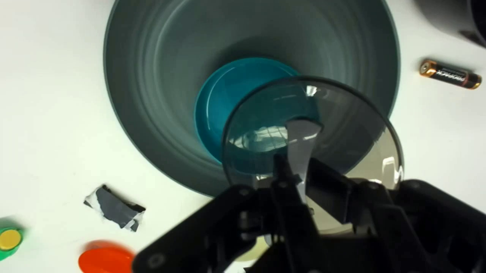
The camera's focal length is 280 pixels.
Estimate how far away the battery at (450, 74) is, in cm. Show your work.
Real size ≈ 1.5 cm
Edges: (448, 83), (453, 65)
Size in pixels = √((453 − 448)² + (83 − 65)²) = 19 px
Depth = focal length × real size ÷ size in pixels = 280 × 1.5 ÷ 19 = 22.1 cm
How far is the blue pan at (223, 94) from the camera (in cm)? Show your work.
Real size ≈ 9.7 cm
Edges: (199, 137), (267, 58)
Size in pixels = √((267 − 199)² + (137 − 58)²) = 104 px
Depth = focal length × real size ÷ size in pixels = 280 × 9.7 ÷ 104 = 26.1 cm
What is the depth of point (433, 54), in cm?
24.3
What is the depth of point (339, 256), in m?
0.087
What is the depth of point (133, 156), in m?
0.331
